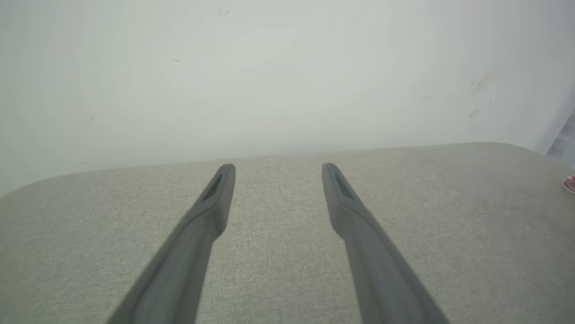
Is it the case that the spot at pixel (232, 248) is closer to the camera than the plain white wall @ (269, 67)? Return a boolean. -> True
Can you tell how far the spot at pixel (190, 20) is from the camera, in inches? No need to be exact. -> 17 in.
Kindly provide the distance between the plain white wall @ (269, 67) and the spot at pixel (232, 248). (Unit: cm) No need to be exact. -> 40 cm.
